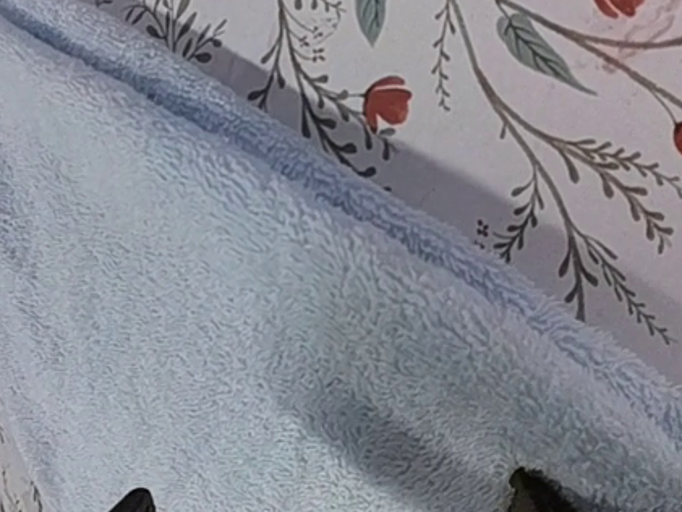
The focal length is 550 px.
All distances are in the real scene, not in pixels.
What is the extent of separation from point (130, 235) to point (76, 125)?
4.5 cm

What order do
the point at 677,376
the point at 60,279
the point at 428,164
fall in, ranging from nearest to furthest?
the point at 677,376, the point at 428,164, the point at 60,279

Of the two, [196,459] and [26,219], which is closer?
[196,459]

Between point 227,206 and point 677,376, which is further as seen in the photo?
point 227,206

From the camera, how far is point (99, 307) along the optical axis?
16.4cm

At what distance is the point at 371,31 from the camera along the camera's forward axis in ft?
0.376

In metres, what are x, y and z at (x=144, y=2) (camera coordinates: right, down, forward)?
(-0.064, -0.082, 0.159)

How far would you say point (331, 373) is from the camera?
0.386 feet

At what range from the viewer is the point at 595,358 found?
8.7 centimetres

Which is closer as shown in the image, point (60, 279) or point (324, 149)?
point (324, 149)

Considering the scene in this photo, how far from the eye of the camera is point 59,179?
0.173 metres

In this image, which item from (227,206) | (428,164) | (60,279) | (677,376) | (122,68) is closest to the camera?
(677,376)

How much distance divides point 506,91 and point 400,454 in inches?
2.99

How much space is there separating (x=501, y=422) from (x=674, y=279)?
1.60 inches

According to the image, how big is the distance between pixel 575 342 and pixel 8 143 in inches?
8.27

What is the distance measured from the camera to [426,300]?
104 millimetres

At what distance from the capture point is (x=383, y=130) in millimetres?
114

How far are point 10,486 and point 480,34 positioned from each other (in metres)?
0.297

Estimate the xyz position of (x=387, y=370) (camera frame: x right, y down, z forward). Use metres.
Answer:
(0.009, 0.023, 0.110)

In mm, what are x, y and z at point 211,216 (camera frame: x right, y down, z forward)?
(-32, -10, 134)

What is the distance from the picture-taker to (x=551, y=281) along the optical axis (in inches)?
3.80

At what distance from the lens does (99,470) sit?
0.553ft
